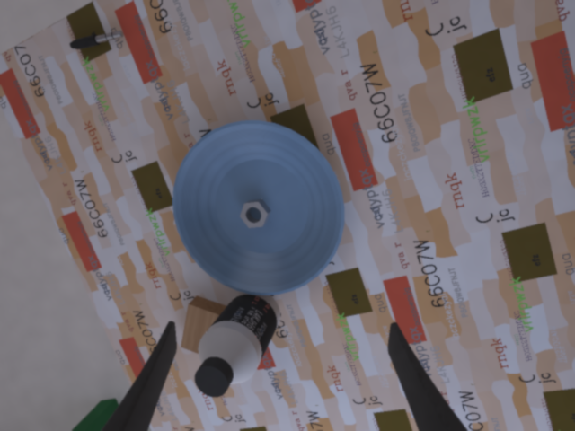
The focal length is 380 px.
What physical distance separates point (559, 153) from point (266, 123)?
25.1 cm

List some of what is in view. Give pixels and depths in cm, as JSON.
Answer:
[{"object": "bottle", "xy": [236, 342], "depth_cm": 33.6}, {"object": "block", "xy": [199, 321], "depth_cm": 42.4}, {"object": "plate", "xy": [269, 177], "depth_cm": 38.1}, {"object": "nut", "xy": [250, 218], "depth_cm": 38.9}, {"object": "plug", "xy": [94, 39], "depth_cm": 38.4}]

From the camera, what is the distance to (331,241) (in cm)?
36.4

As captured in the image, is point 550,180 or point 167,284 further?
point 167,284

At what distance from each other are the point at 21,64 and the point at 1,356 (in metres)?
1.855

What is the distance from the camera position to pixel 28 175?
1457 mm

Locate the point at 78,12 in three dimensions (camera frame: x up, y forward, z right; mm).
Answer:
(207, 389, -213)

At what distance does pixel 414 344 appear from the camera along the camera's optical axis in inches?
15.51

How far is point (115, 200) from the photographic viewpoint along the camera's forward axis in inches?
17.13

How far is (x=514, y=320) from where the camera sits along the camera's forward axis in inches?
14.34

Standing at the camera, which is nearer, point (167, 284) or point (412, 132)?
point (412, 132)

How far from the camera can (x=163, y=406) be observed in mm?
496

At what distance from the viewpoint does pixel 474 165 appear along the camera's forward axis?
0.339 metres

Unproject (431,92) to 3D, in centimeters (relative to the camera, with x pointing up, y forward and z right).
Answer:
(10.7, 33.2, 12.5)

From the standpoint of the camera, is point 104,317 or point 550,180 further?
point 104,317

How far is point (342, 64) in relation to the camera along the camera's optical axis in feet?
1.126

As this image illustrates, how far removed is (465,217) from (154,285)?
34.7 centimetres

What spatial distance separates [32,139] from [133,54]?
0.166 meters
